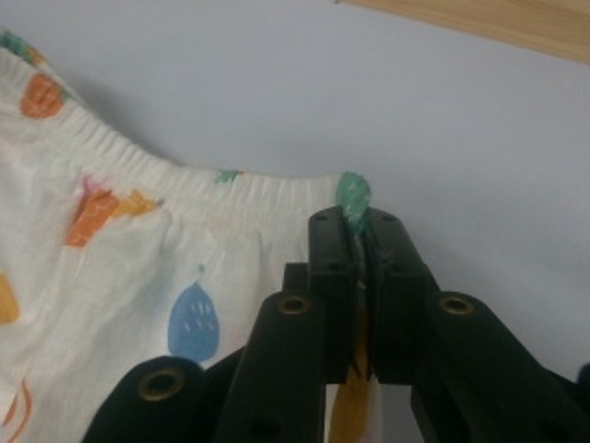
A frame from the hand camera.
Query: Checking: how far is the shorts near (106, 240) from my camera right now? Answer in centimeters.
Result: 14.6 cm or so.
Query: Give me the depth of the point at (362, 397). Answer in centimeters.
Result: I'd say 8.3 cm.
Query: Measure the straight-line distance from the point at (8, 203) to the shorts near (106, 240). Answer in centimeters.
Result: 4.8 cm or so.
Query: How far would I have to move to get from the point at (345, 287) to the point at (555, 323) in a straight line? Answer in centimeters.
Result: Around 9.2 cm.
Query: Is it the point at (345, 287) or the point at (8, 203) that's closer to the camera?
Result: That would be the point at (345, 287).
Query: what is distance of the point at (410, 266) to the camera
Answer in centimeters.
Result: 7.6 cm or so.
Query: How far into the scene is the point at (283, 72), counting from the camera? Answer in centimeters.
Result: Looks like 19.6 cm.
